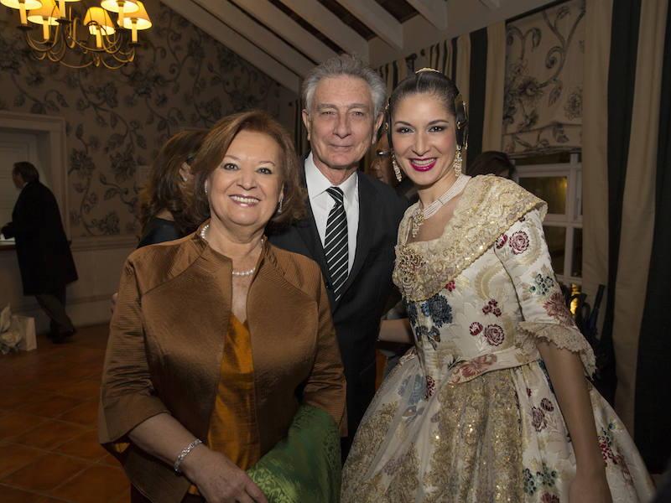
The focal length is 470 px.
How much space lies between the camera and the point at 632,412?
114 inches

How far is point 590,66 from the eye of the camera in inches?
120

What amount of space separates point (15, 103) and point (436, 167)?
17.6 ft

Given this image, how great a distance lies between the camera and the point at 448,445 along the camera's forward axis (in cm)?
118

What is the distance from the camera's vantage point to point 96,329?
5.61 m

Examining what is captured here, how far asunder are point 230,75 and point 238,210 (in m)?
6.18

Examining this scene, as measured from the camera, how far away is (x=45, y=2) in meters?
3.37

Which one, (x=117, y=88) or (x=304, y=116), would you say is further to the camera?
(x=117, y=88)

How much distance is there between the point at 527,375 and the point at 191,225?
3.52ft

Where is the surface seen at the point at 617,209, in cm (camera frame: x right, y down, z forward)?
(177, -27, 299)

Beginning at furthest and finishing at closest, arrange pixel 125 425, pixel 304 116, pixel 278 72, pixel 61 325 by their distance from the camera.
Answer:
pixel 278 72 > pixel 61 325 > pixel 304 116 > pixel 125 425

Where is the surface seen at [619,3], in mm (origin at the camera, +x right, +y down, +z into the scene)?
(1713, -1497, 2872)

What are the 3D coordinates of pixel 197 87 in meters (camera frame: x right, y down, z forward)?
(-1.90, -2.26, 6.39)

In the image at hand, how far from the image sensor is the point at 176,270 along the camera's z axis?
116cm

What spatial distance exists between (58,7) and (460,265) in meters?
3.77

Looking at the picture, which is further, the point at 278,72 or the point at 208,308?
the point at 278,72

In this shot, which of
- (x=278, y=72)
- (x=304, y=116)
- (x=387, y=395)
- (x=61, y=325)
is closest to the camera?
(x=387, y=395)

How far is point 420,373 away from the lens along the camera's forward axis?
4.54 ft

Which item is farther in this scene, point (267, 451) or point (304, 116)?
point (304, 116)

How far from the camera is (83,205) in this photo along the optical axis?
5.59 meters

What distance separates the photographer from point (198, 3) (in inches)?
227

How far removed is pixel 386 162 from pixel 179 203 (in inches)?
51.1

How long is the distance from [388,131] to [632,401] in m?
2.57
